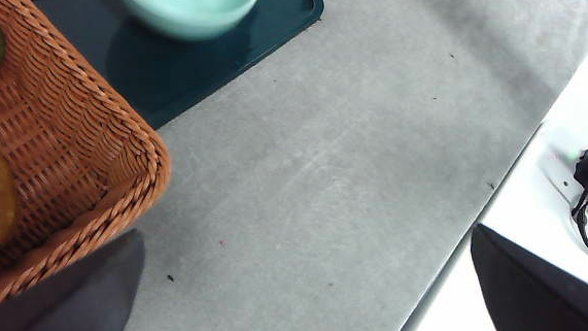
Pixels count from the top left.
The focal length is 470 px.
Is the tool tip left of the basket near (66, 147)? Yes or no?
no
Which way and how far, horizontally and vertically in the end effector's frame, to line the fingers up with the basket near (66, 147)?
It's 17.8 cm left and 6.2 cm down in the gripper's frame.
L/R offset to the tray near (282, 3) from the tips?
About 2.9 cm left, I think.
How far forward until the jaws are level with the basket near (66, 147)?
I'd say 20.9 cm.
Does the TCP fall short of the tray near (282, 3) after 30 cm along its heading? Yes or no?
yes
